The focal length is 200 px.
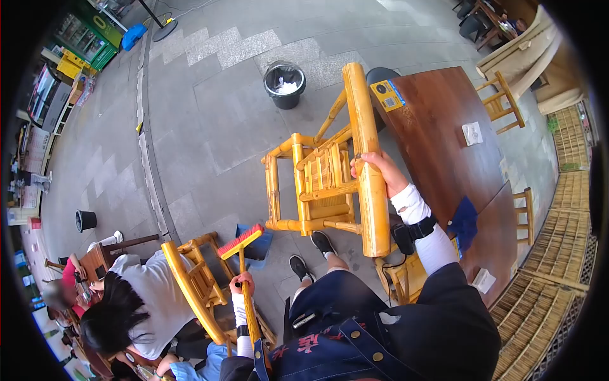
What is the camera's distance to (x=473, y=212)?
62.9 cm

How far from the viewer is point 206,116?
1349 millimetres

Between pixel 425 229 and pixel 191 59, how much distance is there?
2.215m

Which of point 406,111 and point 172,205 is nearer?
point 406,111

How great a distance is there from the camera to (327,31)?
1378 millimetres

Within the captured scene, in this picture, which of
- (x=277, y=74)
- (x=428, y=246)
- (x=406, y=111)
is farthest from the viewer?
(x=277, y=74)

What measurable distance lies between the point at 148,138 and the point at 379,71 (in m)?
1.950

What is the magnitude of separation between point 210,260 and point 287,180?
0.916 m

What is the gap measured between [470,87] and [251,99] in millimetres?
1522

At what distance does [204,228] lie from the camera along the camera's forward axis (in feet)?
4.414

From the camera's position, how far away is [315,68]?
4.628 ft

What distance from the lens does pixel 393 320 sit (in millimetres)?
257

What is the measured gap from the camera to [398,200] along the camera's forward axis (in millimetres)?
372

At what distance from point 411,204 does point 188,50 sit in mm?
2339

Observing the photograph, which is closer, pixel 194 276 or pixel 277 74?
pixel 194 276

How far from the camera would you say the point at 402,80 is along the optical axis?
2.136 feet

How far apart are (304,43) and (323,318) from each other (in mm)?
1938

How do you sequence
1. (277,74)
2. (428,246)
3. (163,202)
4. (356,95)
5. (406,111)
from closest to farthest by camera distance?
(428,246) < (356,95) < (406,111) < (277,74) < (163,202)

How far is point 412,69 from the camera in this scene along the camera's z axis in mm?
1465

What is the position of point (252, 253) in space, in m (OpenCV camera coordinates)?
(-0.351, 0.395, 1.171)

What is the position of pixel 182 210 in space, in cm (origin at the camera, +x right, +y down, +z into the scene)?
(-98.4, 15.2, 130.8)

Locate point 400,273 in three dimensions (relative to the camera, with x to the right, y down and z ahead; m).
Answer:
(0.565, 0.500, 1.011)

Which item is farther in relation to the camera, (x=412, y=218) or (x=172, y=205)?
(x=172, y=205)
